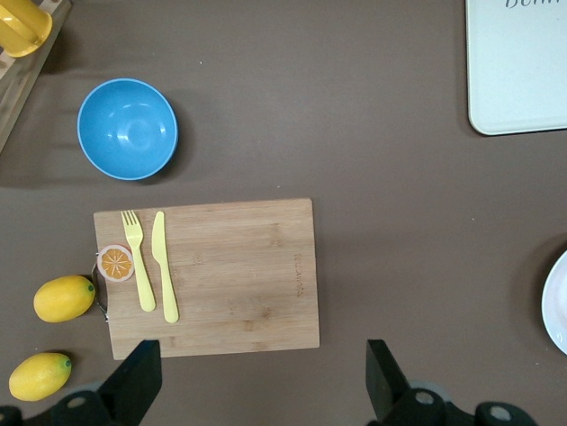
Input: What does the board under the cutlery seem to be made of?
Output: Wood
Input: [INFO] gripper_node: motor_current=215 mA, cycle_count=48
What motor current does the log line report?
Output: 215 mA
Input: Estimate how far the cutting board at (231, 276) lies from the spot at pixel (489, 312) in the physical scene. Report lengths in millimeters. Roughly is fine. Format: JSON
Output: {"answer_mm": 419}
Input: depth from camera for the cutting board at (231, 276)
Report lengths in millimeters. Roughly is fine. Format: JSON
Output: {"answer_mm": 536}
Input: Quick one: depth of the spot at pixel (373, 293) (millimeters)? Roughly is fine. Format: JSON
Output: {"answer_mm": 554}
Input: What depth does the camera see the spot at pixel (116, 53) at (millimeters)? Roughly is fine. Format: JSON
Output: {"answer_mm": 513}
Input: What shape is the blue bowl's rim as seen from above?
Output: Round
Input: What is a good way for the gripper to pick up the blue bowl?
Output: Pinch it by the rim
